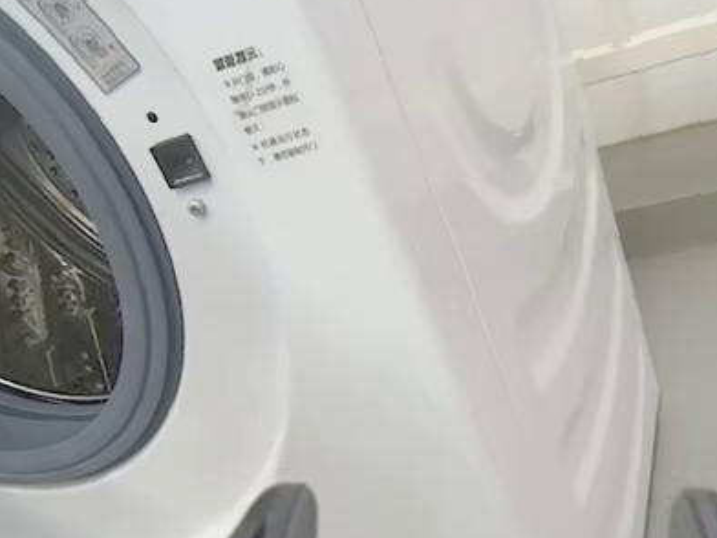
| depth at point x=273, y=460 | 49.5 centimeters |
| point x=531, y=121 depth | 61.3 centimeters |
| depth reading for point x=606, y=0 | 123.8 centimeters |
